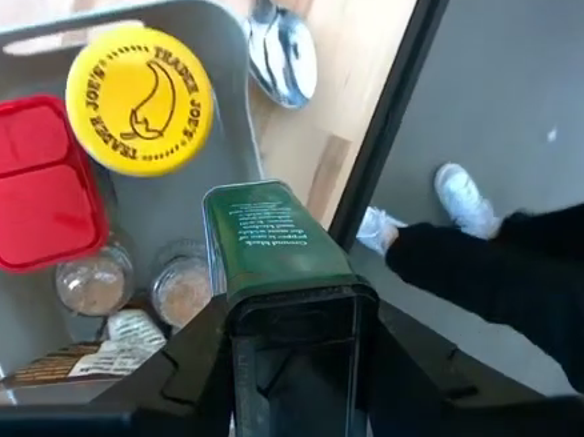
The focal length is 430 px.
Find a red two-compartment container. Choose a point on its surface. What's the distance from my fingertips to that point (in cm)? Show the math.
Where the fingertips would meet: at (291, 313), depth ≈ 11.0 cm
Red two-compartment container: at (18, 159), depth ≈ 16.5 cm
Ahead = object depth - fingertip depth = 16.5 - 11.0 = 5.5 cm
Right of the fingertips ≈ -10.0 cm
Down from the fingertips ≈ -4.9 cm
Distance = √(ahead² + right² + down²) = √(5.5² + (-10.0)² + (-4.9)²) = 12.4 cm
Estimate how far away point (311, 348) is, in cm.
9.1
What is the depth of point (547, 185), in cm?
131.2
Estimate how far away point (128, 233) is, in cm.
26.2
